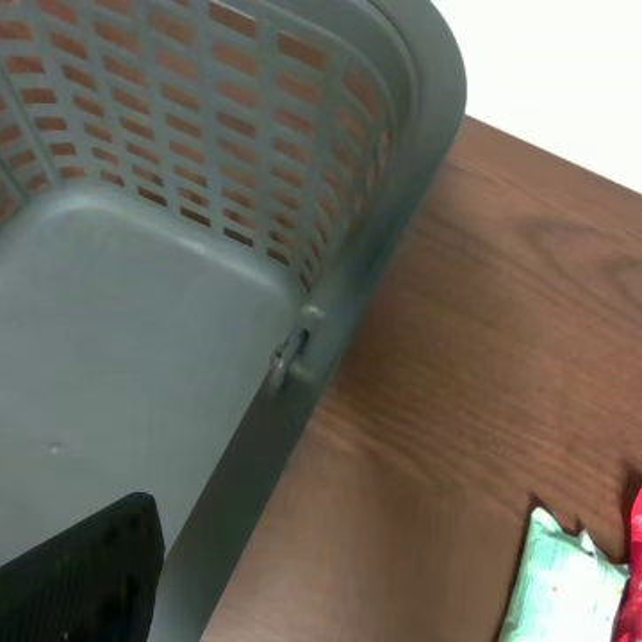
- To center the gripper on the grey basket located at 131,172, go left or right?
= left
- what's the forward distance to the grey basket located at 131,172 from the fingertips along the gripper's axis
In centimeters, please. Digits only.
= 36.5
